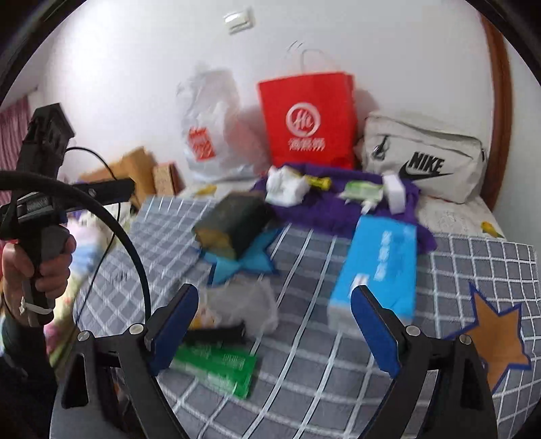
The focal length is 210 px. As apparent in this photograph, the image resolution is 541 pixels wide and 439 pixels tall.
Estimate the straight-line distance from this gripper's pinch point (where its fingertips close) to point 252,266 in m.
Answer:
0.190

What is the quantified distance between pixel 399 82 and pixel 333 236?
0.486 m

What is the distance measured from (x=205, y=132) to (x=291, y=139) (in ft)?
0.750

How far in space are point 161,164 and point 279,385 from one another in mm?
1049

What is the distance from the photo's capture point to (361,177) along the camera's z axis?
1.480ft

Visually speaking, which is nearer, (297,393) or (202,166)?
(297,393)

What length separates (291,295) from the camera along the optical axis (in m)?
0.260

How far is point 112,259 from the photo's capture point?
0.370m

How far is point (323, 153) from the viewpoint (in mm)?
486

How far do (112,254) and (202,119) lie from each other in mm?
411

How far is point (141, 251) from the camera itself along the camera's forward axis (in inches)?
15.08

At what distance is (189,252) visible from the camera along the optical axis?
35.6 centimetres

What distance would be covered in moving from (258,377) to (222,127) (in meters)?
0.520

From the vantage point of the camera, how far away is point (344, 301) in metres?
0.183

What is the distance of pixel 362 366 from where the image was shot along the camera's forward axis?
0.168 meters

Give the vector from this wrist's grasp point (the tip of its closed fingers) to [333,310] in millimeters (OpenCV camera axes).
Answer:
(57, 44, 62)

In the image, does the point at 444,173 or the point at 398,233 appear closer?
the point at 398,233

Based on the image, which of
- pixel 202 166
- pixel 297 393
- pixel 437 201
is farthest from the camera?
pixel 202 166

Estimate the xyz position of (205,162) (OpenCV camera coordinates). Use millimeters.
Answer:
(-199, -193, 548)

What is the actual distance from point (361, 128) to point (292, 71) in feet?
0.871

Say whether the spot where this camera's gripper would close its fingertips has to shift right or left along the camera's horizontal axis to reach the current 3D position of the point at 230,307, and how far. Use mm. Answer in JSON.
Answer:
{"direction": "left", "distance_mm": 59}

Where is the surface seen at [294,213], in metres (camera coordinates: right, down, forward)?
(0.034, -0.029, 0.360)

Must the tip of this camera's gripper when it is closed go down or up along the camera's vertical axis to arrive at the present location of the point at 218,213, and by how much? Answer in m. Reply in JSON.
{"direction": "up", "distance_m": 0.064}

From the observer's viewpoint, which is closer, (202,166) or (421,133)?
(421,133)

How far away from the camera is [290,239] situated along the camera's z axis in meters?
0.351

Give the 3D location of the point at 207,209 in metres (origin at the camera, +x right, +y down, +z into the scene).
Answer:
(-0.156, -0.048, 0.458)

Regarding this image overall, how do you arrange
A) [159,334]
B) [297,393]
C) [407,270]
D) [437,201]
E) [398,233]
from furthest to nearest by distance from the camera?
[437,201] > [398,233] > [407,270] > [297,393] > [159,334]
